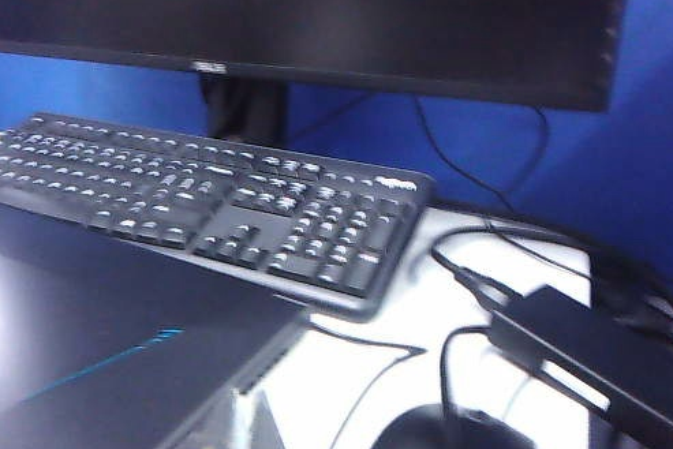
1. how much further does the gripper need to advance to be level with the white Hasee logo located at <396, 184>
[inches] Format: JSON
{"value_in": 13.6}
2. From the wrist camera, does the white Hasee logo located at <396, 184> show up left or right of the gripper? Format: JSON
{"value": "right"}
